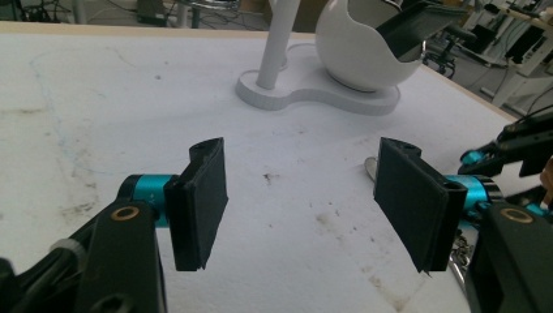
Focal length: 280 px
Q: distance between the point at column 175, row 290 and the point at column 254, row 172, in inches? Reply in plain English.
About 3.9 in.

Range to the point at column 428, row 60, in inches? Reply in plain English.
It's 114.5 in away.

What depth would a depth sensor at the camera report for the point at column 497, row 232, in inches? Reply in plain English.
Somewhere near 2.4 in.

Please identify which of the point at column 111, row 167 and the point at column 254, row 172 is nearest the camera. Reply in plain English.
The point at column 111, row 167, it seems.

How far do you reckon the point at column 428, row 60 is from the point at column 479, row 273, in inches? Reply in plain English.
I get 133.0 in.

